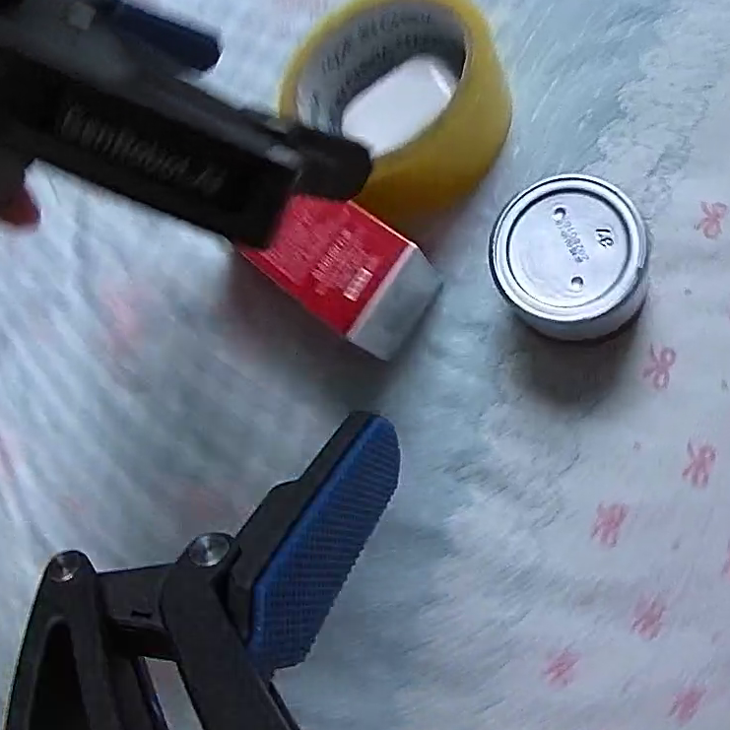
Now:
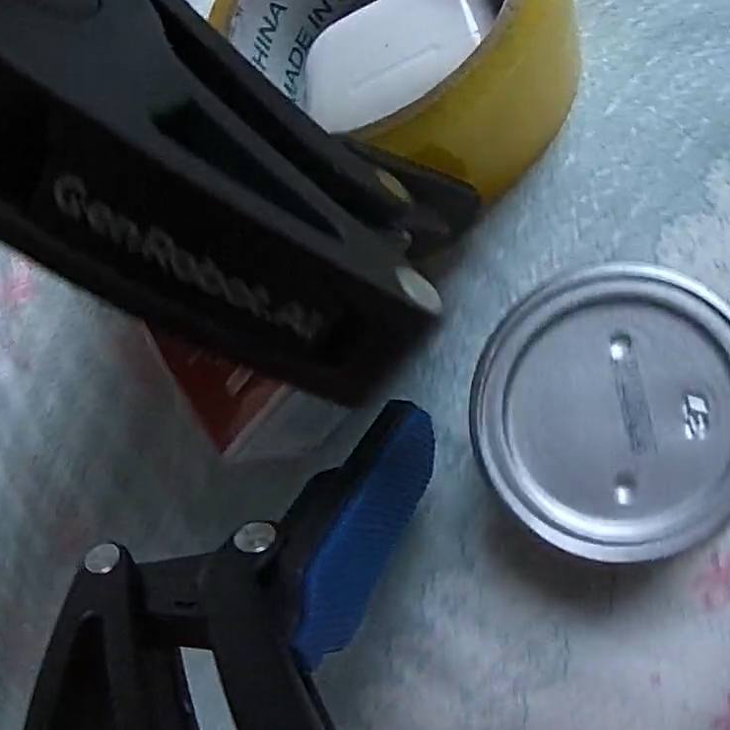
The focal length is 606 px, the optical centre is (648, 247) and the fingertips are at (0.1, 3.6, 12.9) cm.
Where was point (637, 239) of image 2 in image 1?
[561, 172]
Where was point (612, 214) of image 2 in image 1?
[547, 172]
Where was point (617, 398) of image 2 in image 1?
[563, 239]
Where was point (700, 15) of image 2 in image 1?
[577, 50]
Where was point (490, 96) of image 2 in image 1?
[465, 118]
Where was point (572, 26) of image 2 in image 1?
[502, 74]
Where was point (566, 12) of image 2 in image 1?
[497, 66]
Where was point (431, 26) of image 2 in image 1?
[418, 90]
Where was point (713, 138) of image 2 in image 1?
[597, 119]
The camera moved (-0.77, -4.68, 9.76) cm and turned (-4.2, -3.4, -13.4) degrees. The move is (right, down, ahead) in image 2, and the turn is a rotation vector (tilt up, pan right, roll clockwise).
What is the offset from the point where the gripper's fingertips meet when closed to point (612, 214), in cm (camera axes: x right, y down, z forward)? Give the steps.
Match in image 1: (547, 172)
Lens distortion: small
Corrected for the turn = (547, 172) rotated by (4.2, 3.4, 13.4) degrees = (608, 110)
Parallax in y = 110 - 214 = -104 px
Pixels from centre = 110 - 247 = -137 px
Depth = (focal length · move down - pixels from centre · move ahead) / parallax = (606 · (-4.68) - (-137) · 9.76) / (-104) = (-2836.08 - (-1337.12)) / (-104) = -1498.96 / (-104) = 14.4 cm
Right of the camera = (x - centre x) · depth / focal length = (612 - 648) · 14.4 / 606 = -0.9 cm
Down from the camera = (y - centre y) · depth / focal length = (214 - 247) · 14.4 / 606 = -0.8 cm
Offset = (right, down, depth) - fingertips = (-0.9, -0.8, 14.4) - (0.1, 3.6, 12.9) = (-1.0, -4.4, 1.5) cm
If I closed now, would that point be between the fingertips? no
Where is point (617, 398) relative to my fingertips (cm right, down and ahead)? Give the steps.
Match in image 1: (563, 239)
Lens distortion: small
Corrected for the turn = (563, 239) rotated by (4.2, 3.4, 13.4) degrees = (608, 180)
Parallax in y = 180 - 398 = -218 px
Pixels from centre = 180 - 247 = -67 px
Depth = (focal length · move down - pixels from centre · move ahead) / parallax = (606 · (-4.68) - (-67) · 9.76) / (-218) = (-2836.08 - (-653.92)) / (-218) = -2182.16 / (-218) = 10.0 cm
Right of the camera = (x - centre x) · depth / focal length = (617 - 648) · 10.0 / 606 = -0.5 cm
Down from the camera = (y - centre y) · depth / focal length = (398 - 247) · 10.0 / 606 = 2.5 cm
Offset = (right, down, depth) - fingertips = (-0.5, 2.5, 10.0) - (0.1, 3.6, 12.9) = (-0.6, -1.1, -2.9) cm
If I closed now, would that point be between the fingertips? no
